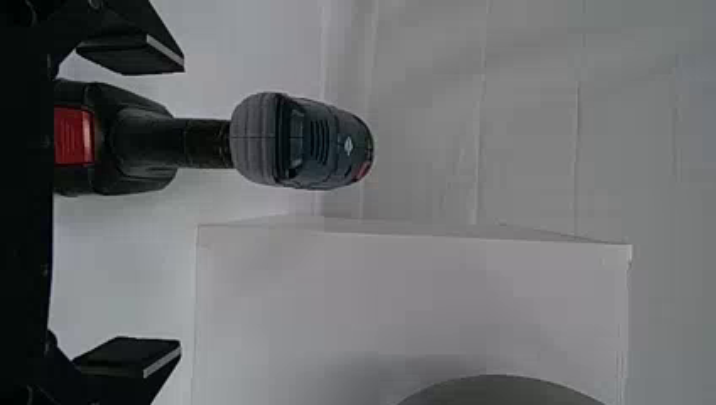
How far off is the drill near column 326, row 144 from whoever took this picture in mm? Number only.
176
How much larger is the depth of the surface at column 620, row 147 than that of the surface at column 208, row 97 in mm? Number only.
485
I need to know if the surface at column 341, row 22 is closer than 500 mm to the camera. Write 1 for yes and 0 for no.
0
